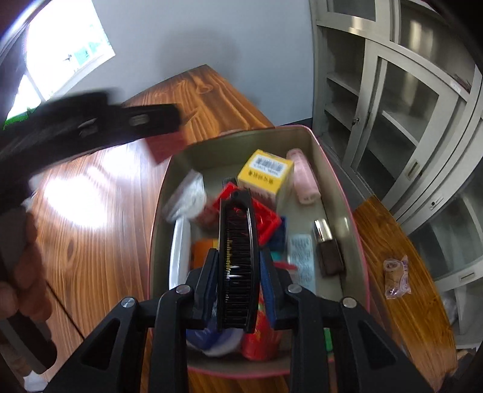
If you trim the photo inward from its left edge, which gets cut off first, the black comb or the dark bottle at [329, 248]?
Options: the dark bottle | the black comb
the black comb

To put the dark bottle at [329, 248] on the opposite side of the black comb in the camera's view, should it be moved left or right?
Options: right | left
left

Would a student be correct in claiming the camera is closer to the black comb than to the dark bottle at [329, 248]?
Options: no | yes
yes

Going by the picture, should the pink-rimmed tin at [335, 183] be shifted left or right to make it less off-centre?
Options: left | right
left

